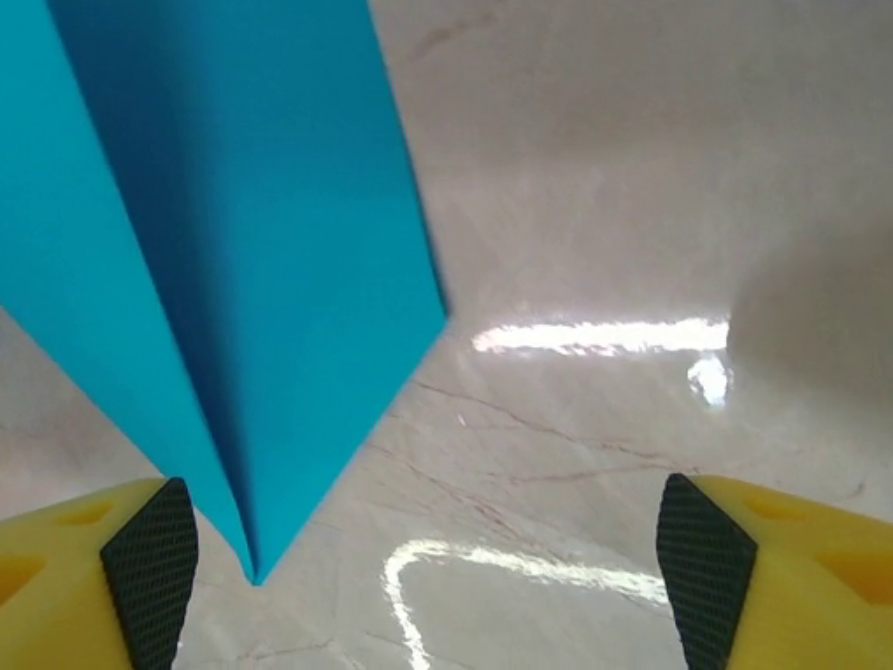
Question: Before grasping the layered teal paper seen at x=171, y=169, what lateral and vertical alignment move is needed? Give it in cm. Round it.
Answer: left 6; up 2

Question: Camera distance of the layered teal paper? Give it in cm. Round it. Number only.
Answer: 16

